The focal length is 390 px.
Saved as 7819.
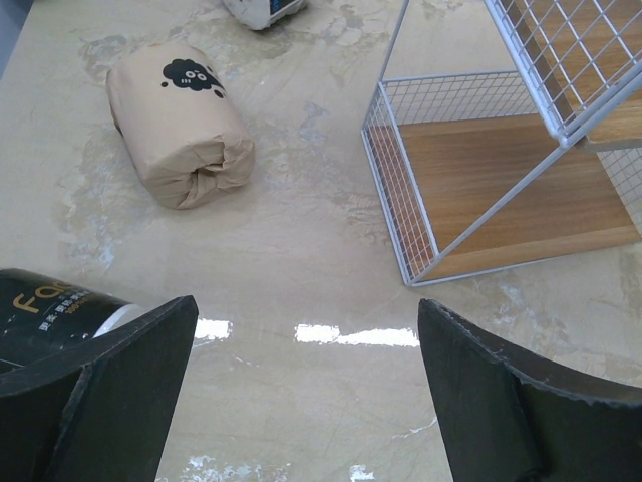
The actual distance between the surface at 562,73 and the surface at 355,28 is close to 0.41 m.
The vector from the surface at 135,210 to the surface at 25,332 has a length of 0.17 m.
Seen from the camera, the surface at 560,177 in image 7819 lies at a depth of 0.47 m.
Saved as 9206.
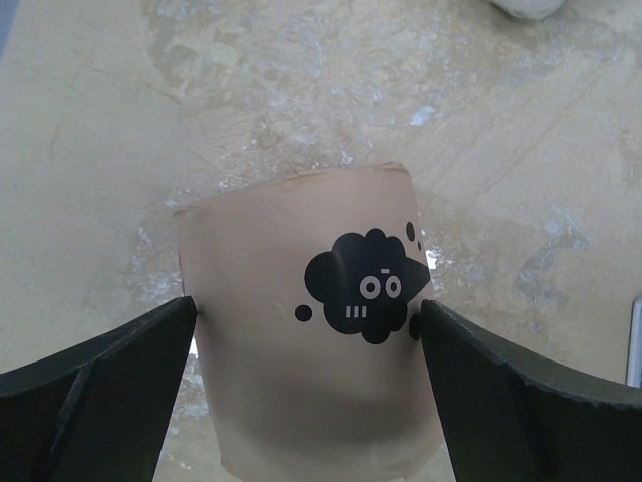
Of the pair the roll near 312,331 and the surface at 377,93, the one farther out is the surface at 377,93.
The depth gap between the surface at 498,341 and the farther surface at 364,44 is 0.13 m.
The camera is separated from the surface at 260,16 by 0.23 m.
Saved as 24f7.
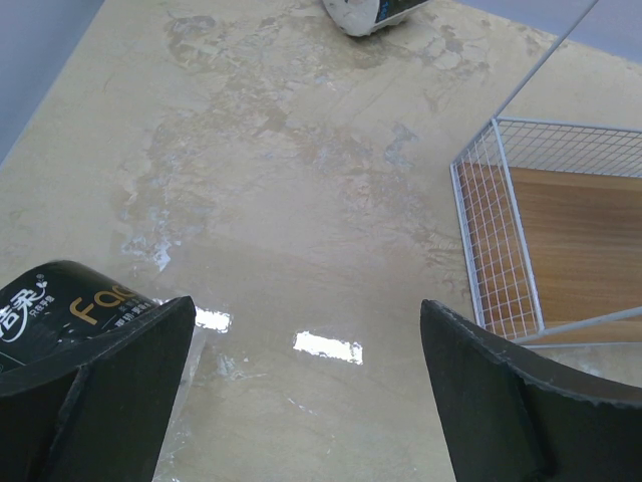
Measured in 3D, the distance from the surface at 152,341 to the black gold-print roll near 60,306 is 0.15 m.
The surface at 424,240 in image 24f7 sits 0.39 m from the camera.
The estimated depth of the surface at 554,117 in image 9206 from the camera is 0.24 m.
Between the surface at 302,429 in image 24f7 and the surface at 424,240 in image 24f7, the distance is 0.21 m.
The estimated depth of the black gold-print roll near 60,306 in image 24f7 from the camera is 0.22 m.
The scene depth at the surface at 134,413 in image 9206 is 0.10 m.
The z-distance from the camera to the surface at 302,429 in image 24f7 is 0.31 m.
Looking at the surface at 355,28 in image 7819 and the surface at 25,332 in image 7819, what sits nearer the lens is the surface at 25,332 in image 7819.
